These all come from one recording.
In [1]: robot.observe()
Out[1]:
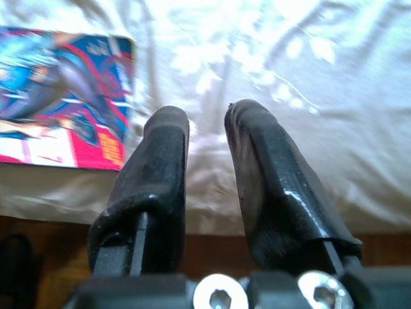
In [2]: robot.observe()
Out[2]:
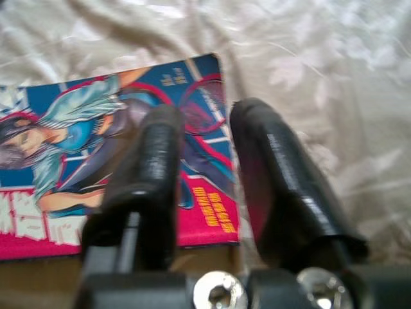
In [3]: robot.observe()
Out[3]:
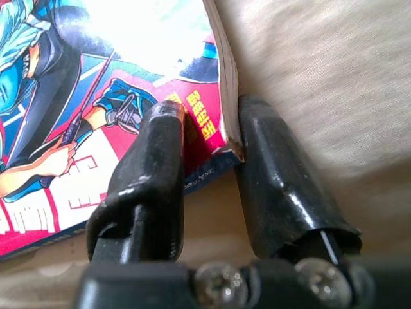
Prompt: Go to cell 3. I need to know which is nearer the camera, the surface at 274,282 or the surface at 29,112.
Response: Comparing the surface at 274,282 with the surface at 29,112, the nearer to the camera is the surface at 274,282.

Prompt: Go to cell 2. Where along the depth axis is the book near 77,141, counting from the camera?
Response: Seen from the camera, the book near 77,141 lies at a depth of 204 mm.

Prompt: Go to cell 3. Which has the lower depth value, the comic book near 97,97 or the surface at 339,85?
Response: Of the comic book near 97,97 and the surface at 339,85, the shallower in depth is the surface at 339,85.

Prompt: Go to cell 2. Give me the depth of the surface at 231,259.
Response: The distance between the camera and the surface at 231,259 comes out to 169 mm.

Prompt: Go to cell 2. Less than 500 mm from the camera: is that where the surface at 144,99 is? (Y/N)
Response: Y.

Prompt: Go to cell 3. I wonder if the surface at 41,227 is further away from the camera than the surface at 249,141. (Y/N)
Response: Y.

